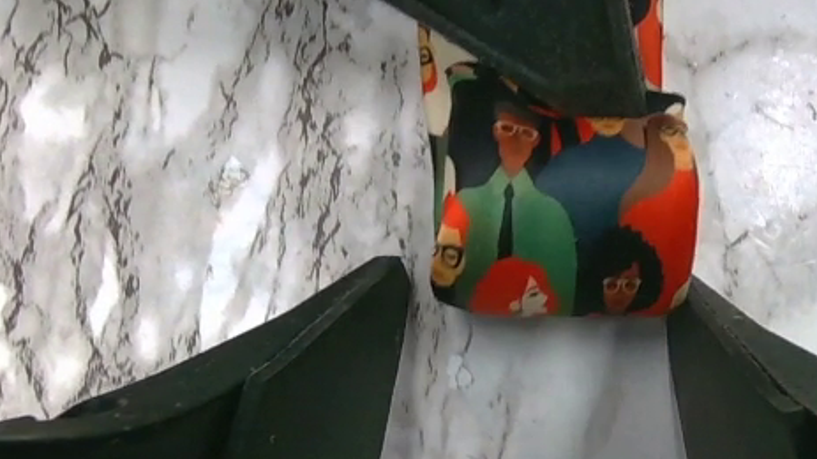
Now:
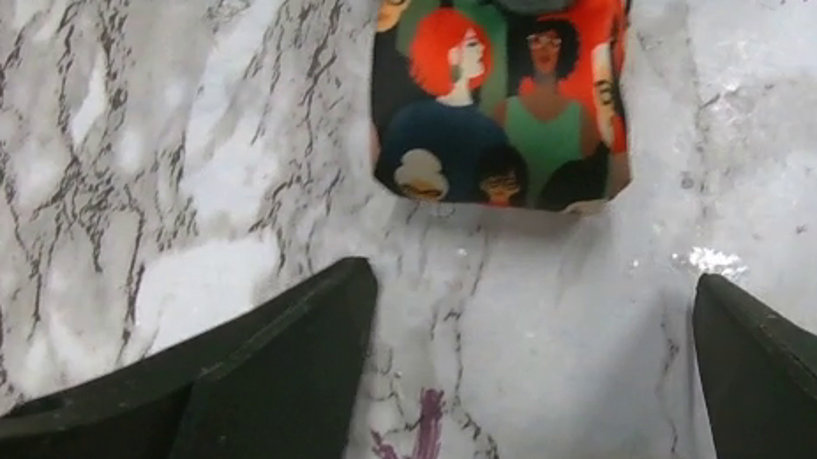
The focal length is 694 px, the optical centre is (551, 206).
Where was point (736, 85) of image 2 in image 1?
[766, 218]
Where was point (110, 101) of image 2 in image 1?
[123, 289]
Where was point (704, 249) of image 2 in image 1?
hidden
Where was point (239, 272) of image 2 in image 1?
hidden
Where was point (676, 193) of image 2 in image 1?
hidden
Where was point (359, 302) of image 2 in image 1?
on the gripper
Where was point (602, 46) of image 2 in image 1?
moved
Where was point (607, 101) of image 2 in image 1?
moved
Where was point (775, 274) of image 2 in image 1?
out of view
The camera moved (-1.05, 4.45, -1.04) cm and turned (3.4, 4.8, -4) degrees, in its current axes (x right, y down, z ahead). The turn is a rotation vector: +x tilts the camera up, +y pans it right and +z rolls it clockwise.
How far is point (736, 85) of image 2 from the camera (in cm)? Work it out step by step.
Same point in image 1: (766, 218)
Lens distortion: small
Without the rotation = (766, 218) rotated by (-3.4, -4.8, 4) degrees = (702, 271)
Parallax in y = 271 - 85 = 186 px
Pixels from centre = 271 - 206 = 65 px
Depth = (focal length · move down - pixels from centre · move ahead) / parallax = (694 · 4.45 - 65 · (-1.04)) / 186 = (3088.3 - (-67.6)) / 186 = 3155.9 / 186 = 17.0 cm
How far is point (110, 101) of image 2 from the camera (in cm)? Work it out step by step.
Same point in image 1: (123, 289)
Lens distortion: small
Without the rotation = (123, 289) rotated by (-3.4, -4.8, 4) degrees = (28, 303)
Parallax in y = 303 - 101 = 202 px
Pixels from centre = 303 - 206 = 97 px
Depth = (focal length · move down - pixels from centre · move ahead) / parallax = (694 · 4.45 - 97 · (-1.04)) / 202 = (3088.3 - (-100.88)) / 202 = 3189.18 / 202 = 15.8 cm
